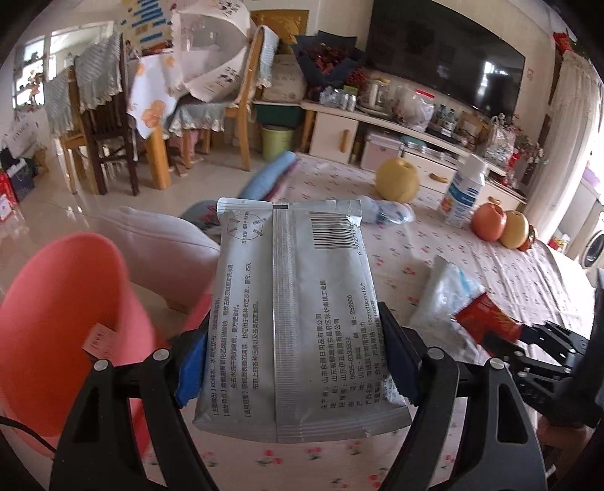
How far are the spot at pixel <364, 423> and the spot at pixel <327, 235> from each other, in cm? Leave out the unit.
9.2
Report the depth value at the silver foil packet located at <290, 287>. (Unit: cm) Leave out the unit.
10.3
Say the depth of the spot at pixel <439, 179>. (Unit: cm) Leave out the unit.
122.8
